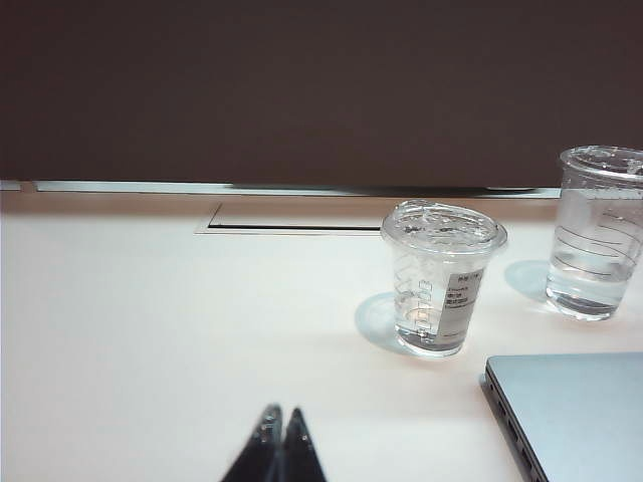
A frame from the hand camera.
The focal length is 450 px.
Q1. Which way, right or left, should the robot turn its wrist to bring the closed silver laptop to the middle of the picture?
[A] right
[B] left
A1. A

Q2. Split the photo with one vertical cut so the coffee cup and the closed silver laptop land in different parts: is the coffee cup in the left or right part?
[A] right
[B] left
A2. B

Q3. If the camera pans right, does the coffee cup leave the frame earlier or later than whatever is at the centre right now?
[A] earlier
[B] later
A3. B

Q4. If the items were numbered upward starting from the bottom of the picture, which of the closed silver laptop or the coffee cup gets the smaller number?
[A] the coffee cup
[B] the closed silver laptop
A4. B

